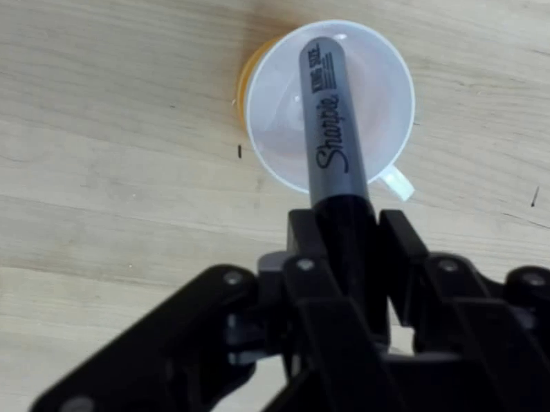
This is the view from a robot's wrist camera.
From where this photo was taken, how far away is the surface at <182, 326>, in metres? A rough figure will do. I'd say 0.10m.
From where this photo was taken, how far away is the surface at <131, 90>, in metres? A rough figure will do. I'd say 0.27m.
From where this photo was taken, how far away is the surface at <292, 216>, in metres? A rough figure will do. I'd say 0.16m.
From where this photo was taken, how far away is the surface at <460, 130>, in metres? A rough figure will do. I'd say 0.31m.
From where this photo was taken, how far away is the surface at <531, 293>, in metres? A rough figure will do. I'd say 0.12m.
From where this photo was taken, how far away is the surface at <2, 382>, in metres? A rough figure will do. I'd say 0.31m.
